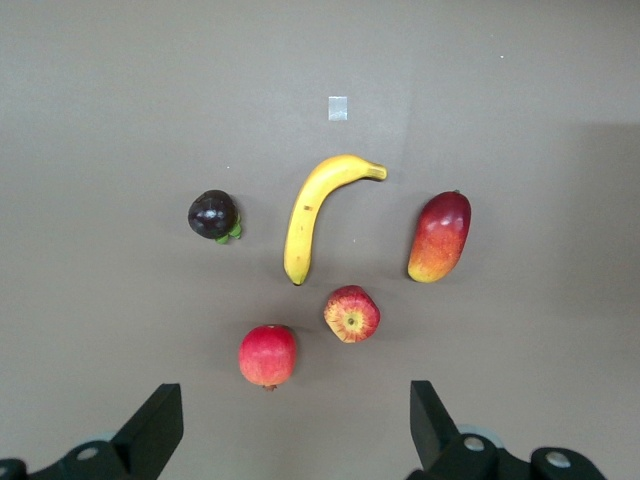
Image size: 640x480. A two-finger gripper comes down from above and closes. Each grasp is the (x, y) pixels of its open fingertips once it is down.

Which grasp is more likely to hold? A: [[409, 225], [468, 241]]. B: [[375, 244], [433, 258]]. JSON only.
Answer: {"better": "A", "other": "finger_hits_object"}

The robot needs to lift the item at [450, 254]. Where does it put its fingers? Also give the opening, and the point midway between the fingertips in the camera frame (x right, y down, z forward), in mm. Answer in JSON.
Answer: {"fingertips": [[407, 230], [468, 242]], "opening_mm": 79, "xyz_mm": [146, -10, 491]}

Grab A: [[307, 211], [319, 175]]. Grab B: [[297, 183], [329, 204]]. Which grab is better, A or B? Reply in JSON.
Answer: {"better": "B", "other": "too_narrow"}

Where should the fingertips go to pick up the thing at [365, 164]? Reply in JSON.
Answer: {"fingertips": [[291, 191], [326, 218]]}

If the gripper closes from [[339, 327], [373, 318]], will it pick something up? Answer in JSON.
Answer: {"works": false, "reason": "too_narrow"}

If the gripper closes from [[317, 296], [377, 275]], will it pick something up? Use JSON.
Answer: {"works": false, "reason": "slips"}

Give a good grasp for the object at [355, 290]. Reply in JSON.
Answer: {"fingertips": [[317, 315], [385, 306]]}

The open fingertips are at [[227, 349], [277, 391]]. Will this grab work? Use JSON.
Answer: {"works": false, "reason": "slips"}

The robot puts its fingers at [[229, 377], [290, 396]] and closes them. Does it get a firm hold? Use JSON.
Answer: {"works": false, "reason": "misses"}

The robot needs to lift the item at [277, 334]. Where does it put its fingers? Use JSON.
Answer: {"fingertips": [[236, 340], [300, 364]]}

